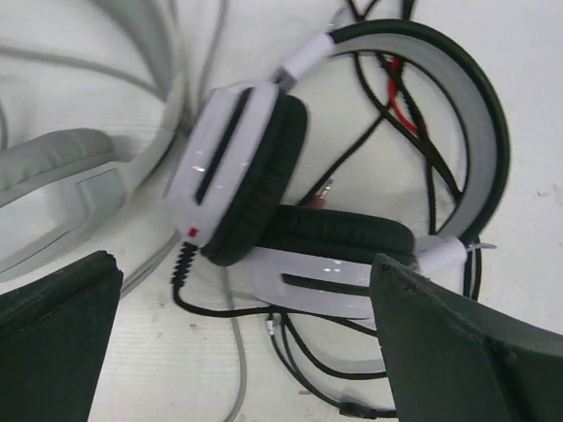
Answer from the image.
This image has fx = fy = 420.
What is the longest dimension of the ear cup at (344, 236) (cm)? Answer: 7.7 cm
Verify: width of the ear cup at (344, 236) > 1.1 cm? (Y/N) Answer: Y
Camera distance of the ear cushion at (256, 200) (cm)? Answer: 19.1 cm
